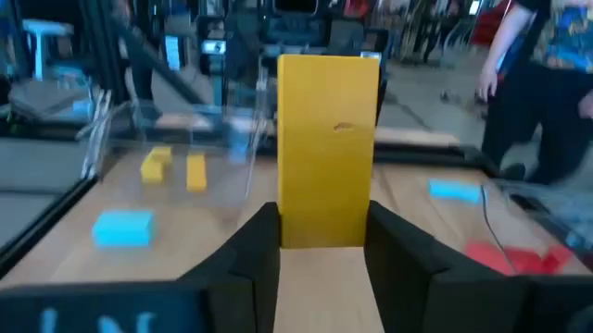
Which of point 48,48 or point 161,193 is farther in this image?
point 48,48

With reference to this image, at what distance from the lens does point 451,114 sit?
11.385 feet

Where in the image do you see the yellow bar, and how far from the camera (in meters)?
(326,147), 0.093 meters

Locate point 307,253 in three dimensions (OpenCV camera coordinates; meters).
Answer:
(0.016, 0.113, 0.379)

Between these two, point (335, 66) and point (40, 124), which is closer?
point (335, 66)

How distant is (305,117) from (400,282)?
5.2 cm

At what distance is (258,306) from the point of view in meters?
0.07

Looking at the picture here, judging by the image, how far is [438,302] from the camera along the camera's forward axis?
58 mm

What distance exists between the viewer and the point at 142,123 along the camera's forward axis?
0.53m

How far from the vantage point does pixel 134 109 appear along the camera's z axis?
0.51m

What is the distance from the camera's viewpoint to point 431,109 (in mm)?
3561

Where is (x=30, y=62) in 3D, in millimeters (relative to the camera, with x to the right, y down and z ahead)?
(-1809, -695, 2036)

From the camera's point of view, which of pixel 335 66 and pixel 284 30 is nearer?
pixel 335 66

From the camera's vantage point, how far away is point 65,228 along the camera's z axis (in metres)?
0.38

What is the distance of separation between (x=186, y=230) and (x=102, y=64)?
0.32m

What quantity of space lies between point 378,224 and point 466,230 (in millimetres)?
440

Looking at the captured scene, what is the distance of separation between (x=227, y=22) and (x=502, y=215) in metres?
0.51

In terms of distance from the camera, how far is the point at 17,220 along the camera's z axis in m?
0.38
